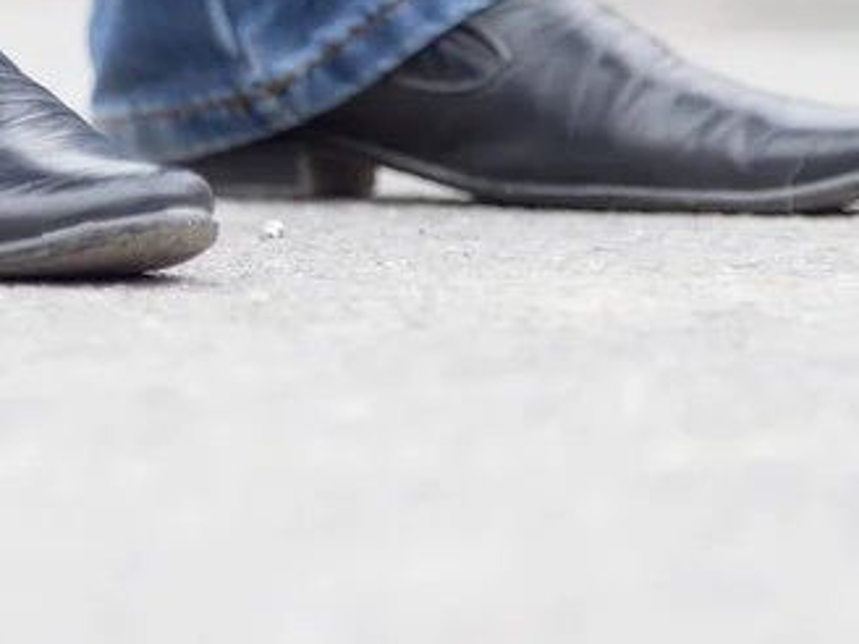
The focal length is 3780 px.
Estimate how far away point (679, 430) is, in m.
1.144
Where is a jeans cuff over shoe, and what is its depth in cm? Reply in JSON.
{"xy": [341, 56], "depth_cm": 168.7}
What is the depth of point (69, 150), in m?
1.384
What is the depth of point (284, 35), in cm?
169.7
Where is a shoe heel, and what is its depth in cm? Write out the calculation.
Pixel: (286, 174)
Edge pixels: (189, 166), (378, 176)
Apparent span = √((378 - 189)² + (176 - 166)²) = 189 px
Real span ≈ 8.6 cm
Depth = focal length × real span / apparent span = 3780 × 8.6 / 189 = 172.0 cm
